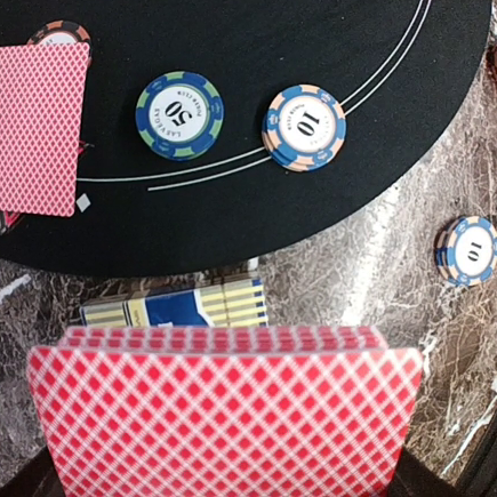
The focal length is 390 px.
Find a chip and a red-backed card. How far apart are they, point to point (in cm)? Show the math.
Chip: pixel (181, 111), depth ~ 17.1 cm
Red-backed card: pixel (33, 85), depth ~ 17.7 cm
Offset across the image ~ 8.0 cm
Depth offset = 17.7 - 17.1 = 0.6 cm
Distance = sqrt(offset across the image**2 + depth offset**2) = sqrt(8.0**2 + 0.6**2) = 8.0 cm
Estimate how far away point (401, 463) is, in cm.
6.0
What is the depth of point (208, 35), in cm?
18.8
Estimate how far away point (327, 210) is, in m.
0.194
